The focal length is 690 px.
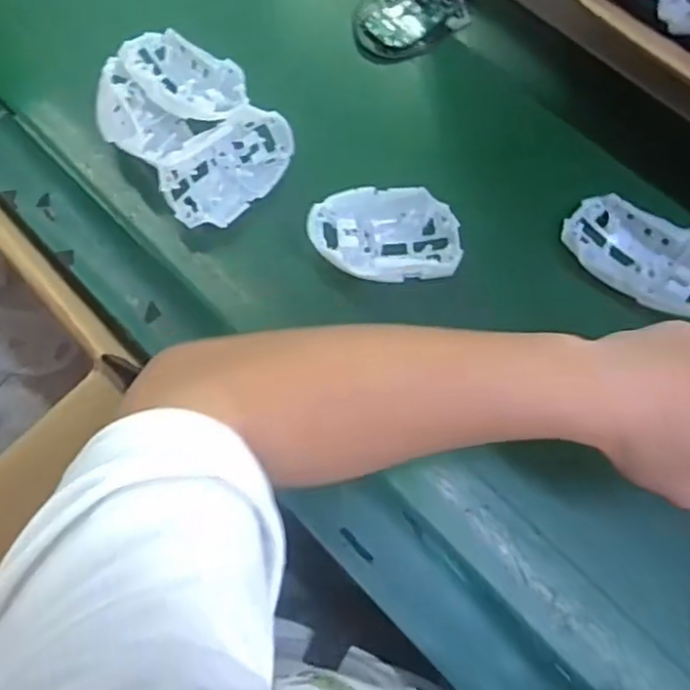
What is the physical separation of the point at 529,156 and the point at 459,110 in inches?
2.82

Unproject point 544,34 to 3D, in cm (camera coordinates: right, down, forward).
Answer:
(17.9, -28.8, 62.2)

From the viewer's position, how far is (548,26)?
2.022ft

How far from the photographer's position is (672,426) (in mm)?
394

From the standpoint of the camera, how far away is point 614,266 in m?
0.544

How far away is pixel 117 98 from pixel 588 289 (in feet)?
1.248

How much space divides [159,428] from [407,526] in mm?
234

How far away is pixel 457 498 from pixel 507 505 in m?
0.032

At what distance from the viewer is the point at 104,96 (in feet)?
1.635

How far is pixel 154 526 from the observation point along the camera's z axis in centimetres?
26.1

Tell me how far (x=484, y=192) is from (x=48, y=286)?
338 mm

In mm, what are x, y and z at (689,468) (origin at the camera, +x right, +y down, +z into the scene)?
(174, 57, 405)

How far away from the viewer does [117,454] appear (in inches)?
11.39

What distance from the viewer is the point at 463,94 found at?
0.573m

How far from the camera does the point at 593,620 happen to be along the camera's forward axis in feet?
1.608

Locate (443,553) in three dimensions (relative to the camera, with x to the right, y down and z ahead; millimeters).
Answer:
(58, 126, 487)

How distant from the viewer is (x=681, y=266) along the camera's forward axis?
533 millimetres
